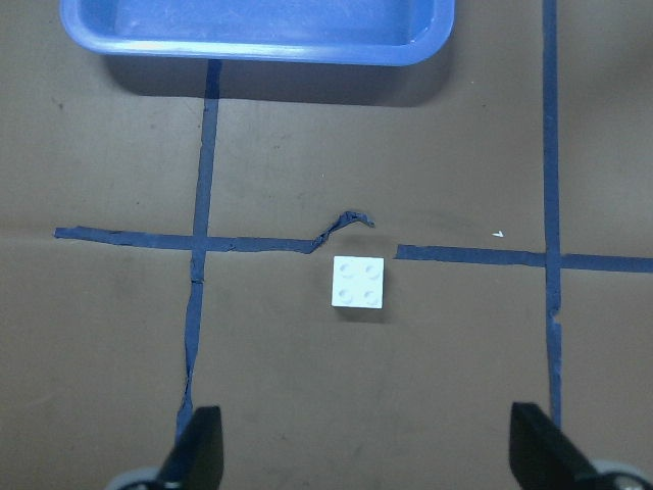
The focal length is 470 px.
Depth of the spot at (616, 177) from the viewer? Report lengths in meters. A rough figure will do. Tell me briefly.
The depth of the spot at (616, 177) is 0.32 meters.

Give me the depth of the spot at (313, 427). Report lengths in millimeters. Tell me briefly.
The camera sees the spot at (313, 427) at a depth of 305 millimeters.

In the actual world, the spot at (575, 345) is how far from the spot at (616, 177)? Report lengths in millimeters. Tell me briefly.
Measured in 3D, the distance from the spot at (575, 345) to the spot at (616, 177) is 117 millimeters.

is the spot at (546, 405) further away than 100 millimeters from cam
Yes.

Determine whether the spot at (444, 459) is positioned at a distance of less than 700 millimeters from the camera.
Yes.

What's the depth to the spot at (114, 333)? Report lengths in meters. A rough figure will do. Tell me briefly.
From where the picture was taken, the spot at (114, 333) is about 0.32 meters away.

